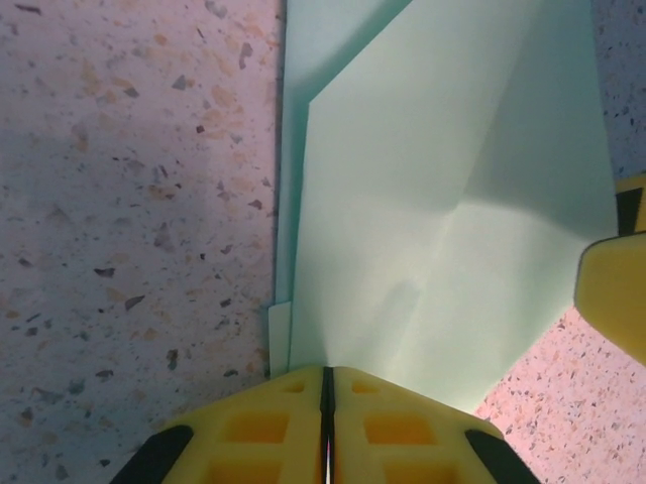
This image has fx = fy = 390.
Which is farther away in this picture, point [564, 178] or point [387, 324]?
point [564, 178]
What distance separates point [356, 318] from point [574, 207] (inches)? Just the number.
3.2
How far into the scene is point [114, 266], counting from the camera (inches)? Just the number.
2.9
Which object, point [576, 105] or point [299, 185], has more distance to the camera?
point [576, 105]
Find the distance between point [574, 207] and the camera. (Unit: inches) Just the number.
4.8
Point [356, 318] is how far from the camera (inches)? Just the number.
3.8
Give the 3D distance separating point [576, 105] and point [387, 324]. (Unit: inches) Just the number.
3.6
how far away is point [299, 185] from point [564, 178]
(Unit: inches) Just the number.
3.5
